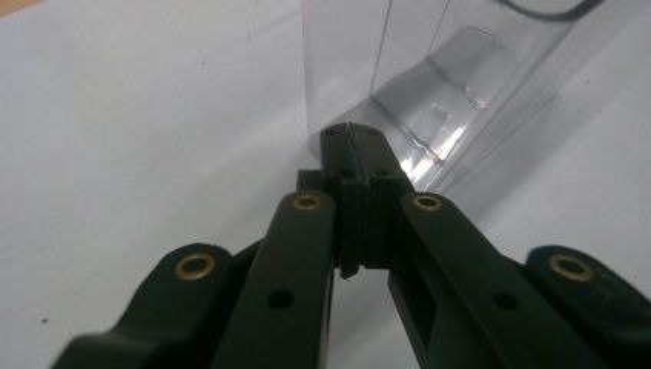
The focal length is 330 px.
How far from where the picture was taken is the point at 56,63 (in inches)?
6.68

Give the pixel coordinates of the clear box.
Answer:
(447, 85)

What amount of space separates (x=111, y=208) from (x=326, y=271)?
0.383 feet

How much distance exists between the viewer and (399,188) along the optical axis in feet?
0.290

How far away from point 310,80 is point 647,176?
0.162m

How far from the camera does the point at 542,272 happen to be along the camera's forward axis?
6.2cm

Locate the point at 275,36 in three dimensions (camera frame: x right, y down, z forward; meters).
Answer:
(-0.027, -0.081, 0.182)

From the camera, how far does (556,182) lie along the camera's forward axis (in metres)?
0.149

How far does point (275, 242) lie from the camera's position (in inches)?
2.68

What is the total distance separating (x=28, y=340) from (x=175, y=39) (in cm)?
14.9

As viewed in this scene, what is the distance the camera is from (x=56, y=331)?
0.116 metres

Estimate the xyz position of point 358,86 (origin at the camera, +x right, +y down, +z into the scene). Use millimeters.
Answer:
(17, -51, 173)

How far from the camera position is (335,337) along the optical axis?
0.119m

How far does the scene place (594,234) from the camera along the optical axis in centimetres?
13.9

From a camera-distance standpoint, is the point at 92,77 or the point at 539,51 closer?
the point at 92,77

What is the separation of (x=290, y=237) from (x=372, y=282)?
0.068m

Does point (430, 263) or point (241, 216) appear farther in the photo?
point (241, 216)

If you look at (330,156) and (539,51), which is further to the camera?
(539,51)
